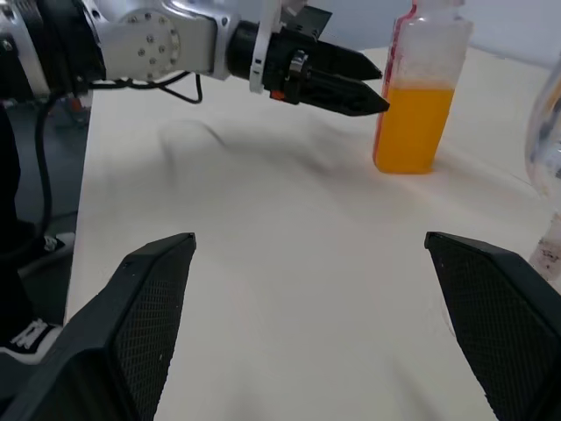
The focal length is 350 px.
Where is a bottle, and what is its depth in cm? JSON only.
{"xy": [431, 35], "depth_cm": 27.0}
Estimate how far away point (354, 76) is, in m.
0.332
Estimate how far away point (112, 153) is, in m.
0.349
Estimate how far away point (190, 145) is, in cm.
36.6
